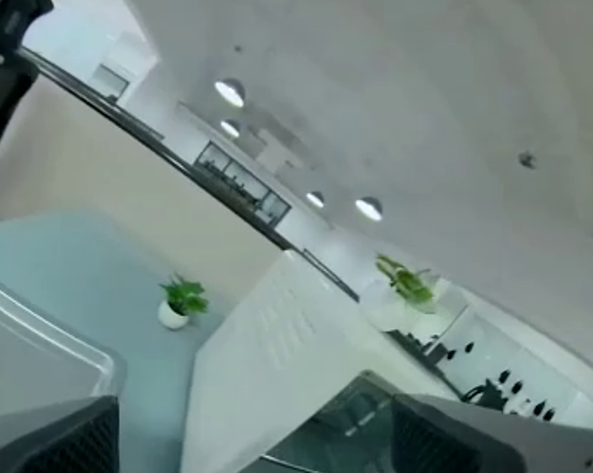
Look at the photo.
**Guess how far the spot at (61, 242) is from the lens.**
approx. 39.9 cm

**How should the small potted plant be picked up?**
It should be grasped gently by its pot, without squeezing the leaves.

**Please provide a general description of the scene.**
The tilted view shows a bright indoor space with a pale ceiling and several lit lamps. A white appliance with a dark glass front stands near a small green plant in a white pot, and more greenery appears on the right. Dark gripper parts are visible at the edges of the image.

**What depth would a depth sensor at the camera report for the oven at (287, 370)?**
approx. 22.1 cm

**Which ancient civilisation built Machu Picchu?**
The Inca civilisation.

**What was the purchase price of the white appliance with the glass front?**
The photo cannot show that.

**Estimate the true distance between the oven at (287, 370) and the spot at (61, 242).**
approx. 50.7 cm

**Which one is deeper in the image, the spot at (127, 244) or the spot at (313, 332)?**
the spot at (127, 244)

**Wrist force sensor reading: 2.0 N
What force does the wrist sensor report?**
The wrist sensor reports a force of 2.0 N.

